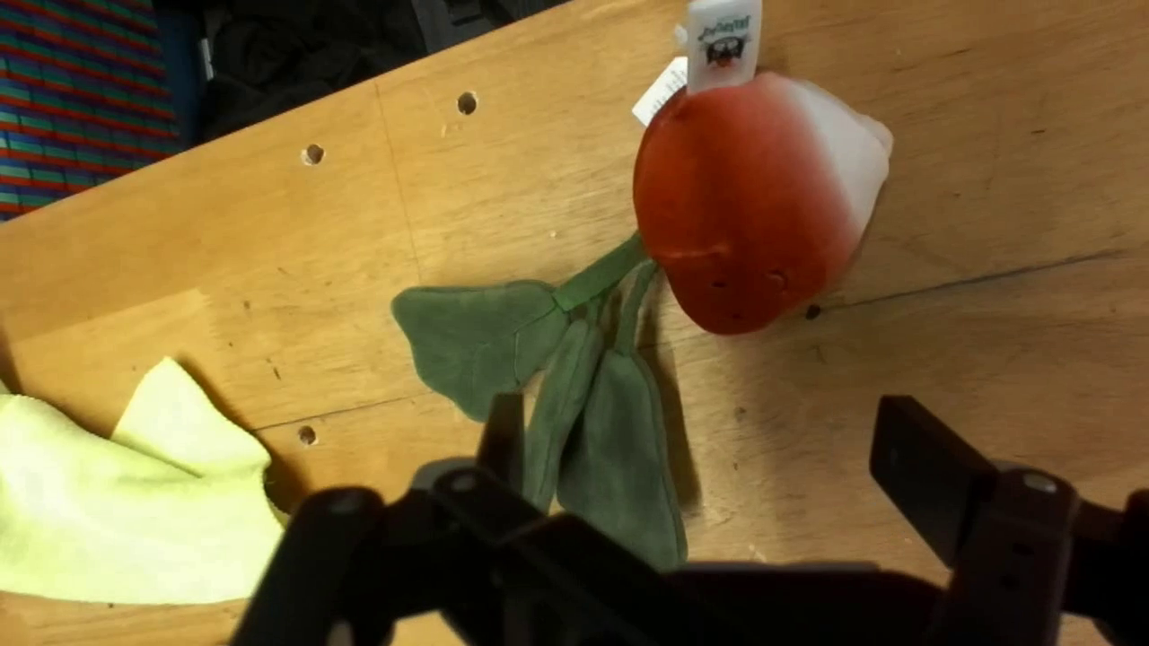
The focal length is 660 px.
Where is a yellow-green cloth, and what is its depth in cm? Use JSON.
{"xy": [135, 511], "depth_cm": 30.8}
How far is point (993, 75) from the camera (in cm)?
22.3
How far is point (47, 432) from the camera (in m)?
0.34
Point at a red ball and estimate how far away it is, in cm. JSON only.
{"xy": [754, 206], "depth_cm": 17.9}
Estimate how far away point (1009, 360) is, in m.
0.23
